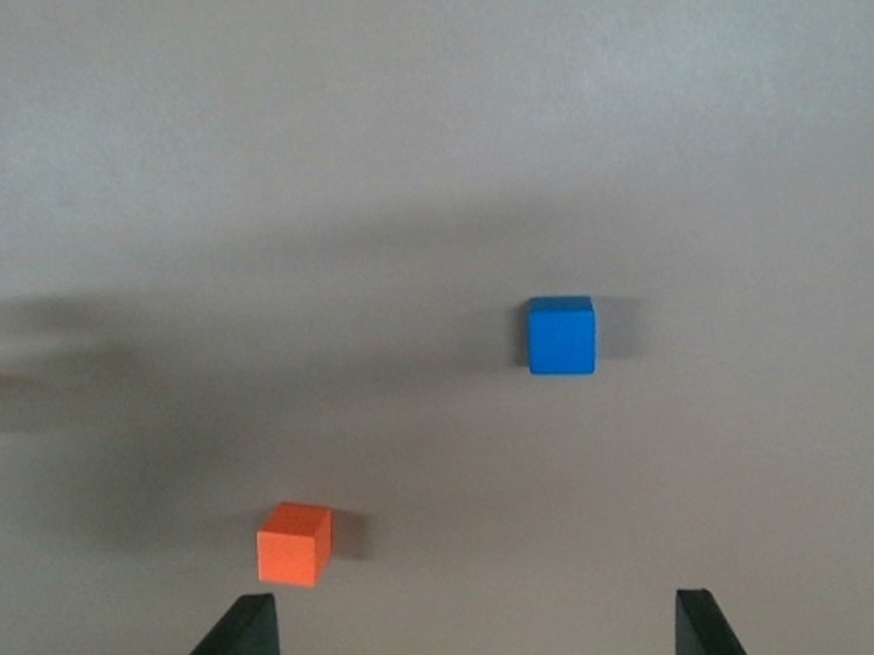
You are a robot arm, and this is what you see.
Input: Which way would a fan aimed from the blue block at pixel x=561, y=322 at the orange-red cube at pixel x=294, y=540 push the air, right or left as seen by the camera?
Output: Left
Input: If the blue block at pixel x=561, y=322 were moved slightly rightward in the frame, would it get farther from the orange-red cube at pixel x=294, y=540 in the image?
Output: Yes
